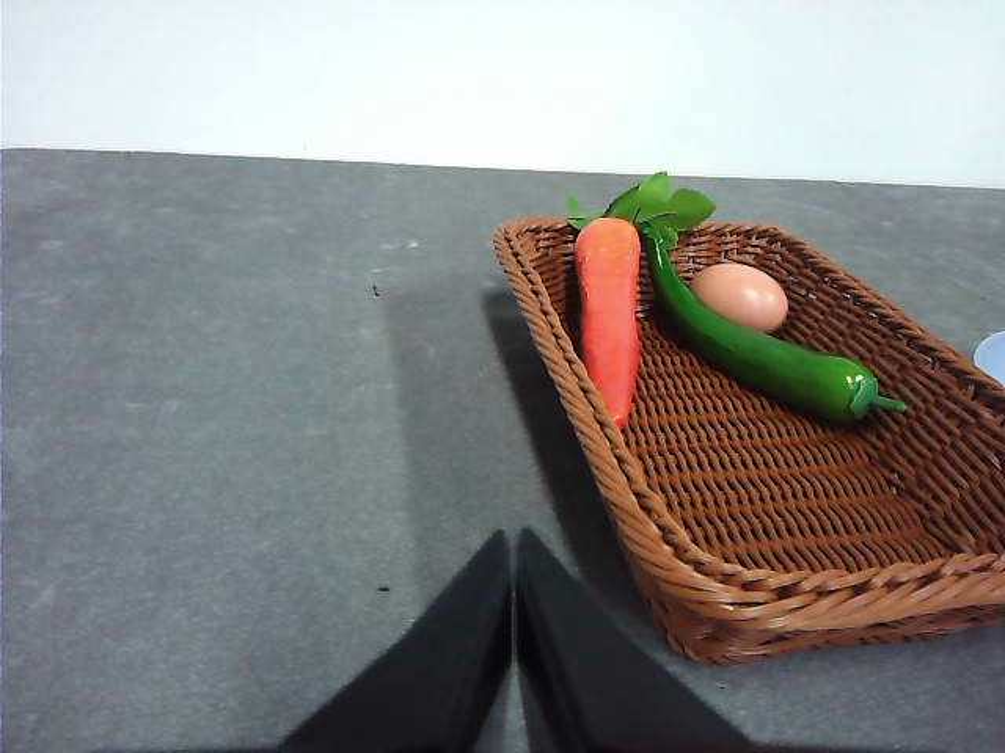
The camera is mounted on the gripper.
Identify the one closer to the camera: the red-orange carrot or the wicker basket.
The wicker basket is the nearer one.
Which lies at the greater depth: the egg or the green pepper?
The egg is the more distant one.
